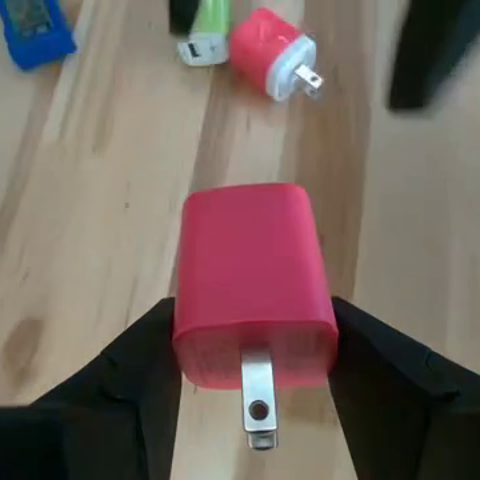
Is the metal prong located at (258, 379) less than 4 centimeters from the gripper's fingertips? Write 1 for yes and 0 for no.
1
